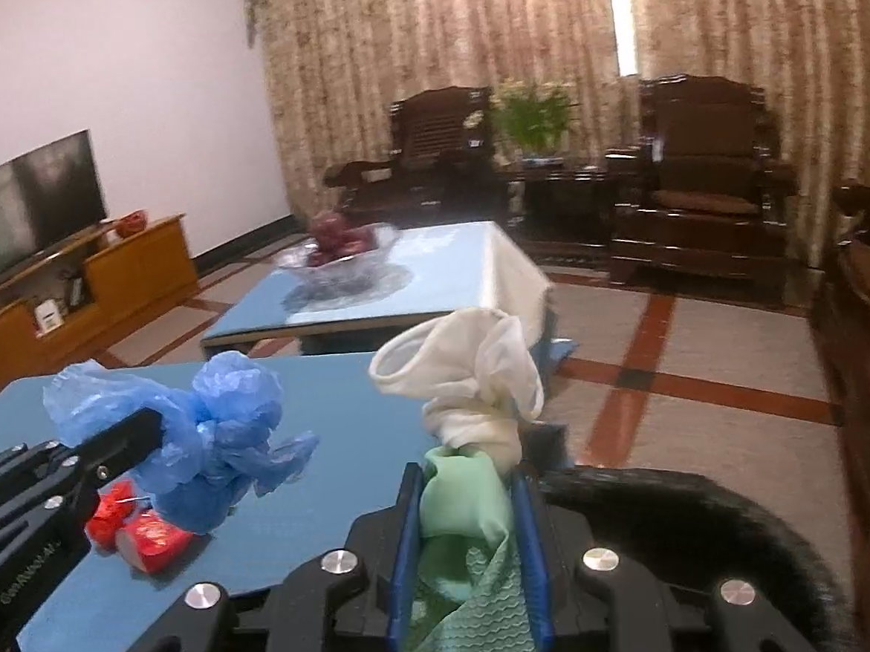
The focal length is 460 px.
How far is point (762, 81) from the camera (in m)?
1.722
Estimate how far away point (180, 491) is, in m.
0.153
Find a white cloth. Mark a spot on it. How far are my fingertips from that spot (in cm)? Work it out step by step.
Where the fingertips would meet: at (472, 482), depth ~ 12.9 cm
White cloth: at (469, 359), depth ~ 12.1 cm
Forward = object depth - fingertip depth = 12.1 - 12.9 = -0.8 cm
Right of the fingertips ~ -0.1 cm
Down from the fingertips ~ -3.6 cm
Total distance = sqrt(forward**2 + right**2 + down**2) = sqrt((-0.8)**2 + (-0.1)**2 + (-3.6)**2) = 3.7 cm
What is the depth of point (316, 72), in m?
3.040
